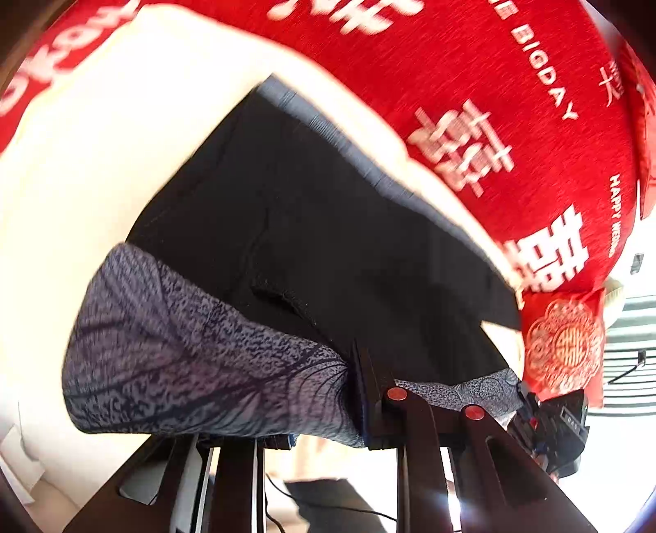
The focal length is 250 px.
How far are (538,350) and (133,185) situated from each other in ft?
2.998

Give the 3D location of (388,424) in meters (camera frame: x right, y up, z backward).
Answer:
(0.017, -0.043, -0.065)

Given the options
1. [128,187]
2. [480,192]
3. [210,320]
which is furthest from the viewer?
[480,192]

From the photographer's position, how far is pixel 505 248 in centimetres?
54.1

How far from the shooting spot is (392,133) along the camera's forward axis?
36.3 cm

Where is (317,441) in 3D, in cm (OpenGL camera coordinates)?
(-1.4, -17.9, -23.9)

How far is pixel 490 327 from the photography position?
0.454 meters

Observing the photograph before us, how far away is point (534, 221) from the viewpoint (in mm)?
427

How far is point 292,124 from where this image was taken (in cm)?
23.0

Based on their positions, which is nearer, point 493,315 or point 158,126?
point 158,126

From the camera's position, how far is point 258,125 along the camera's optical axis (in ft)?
0.666

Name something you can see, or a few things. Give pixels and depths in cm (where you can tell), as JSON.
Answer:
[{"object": "grey patterned waistband", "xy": [181, 361]}, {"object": "cream sheet", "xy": [82, 164]}, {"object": "red embroidered cushion", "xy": [566, 345]}, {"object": "red blanket", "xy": [513, 103], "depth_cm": 25.0}]

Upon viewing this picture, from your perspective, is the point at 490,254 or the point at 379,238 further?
the point at 490,254

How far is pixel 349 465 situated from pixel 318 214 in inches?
11.90

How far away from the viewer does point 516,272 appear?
609mm

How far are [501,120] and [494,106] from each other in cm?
2.9

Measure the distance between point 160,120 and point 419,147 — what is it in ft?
1.266

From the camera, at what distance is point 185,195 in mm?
164
